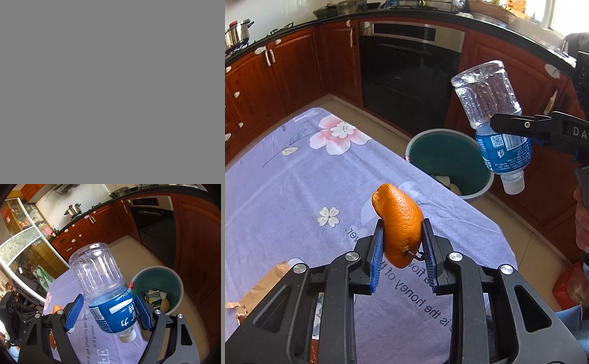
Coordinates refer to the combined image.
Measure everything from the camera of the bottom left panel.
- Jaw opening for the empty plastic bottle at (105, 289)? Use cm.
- Something like 4.8 centimetres.
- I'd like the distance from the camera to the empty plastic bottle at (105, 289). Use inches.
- Around 3.6 inches.
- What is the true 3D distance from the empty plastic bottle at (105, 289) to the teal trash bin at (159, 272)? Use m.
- Around 0.354 metres.
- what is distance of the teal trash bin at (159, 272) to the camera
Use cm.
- I'd estimate 35.2 centimetres.
